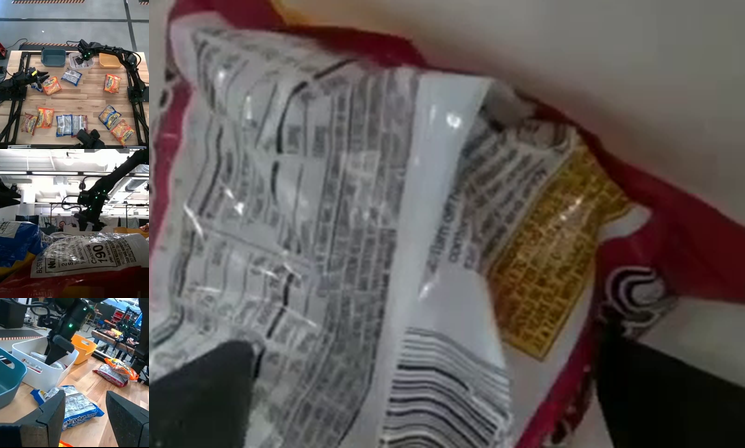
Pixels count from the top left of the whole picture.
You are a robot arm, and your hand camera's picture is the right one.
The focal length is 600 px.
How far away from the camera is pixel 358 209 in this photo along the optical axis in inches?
3.55

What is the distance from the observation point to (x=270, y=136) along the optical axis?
0.10m

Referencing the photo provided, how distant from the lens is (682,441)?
8.5 cm

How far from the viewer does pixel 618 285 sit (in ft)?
0.34

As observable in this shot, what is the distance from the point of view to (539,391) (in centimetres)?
9.8

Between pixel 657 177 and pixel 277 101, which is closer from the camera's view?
pixel 277 101

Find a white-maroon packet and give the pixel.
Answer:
[361,261]

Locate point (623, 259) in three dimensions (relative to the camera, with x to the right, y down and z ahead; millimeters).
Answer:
(28, 6, 103)

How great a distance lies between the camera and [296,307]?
9.4cm

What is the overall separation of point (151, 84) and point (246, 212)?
58 mm

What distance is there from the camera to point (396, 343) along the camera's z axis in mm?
87

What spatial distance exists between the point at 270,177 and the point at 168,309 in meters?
0.04

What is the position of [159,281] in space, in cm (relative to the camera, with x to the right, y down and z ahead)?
(-5.5, 1.1, 10.8)

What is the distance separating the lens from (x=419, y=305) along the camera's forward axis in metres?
0.09

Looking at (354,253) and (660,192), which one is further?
(660,192)

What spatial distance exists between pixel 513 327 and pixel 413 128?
0.114 ft
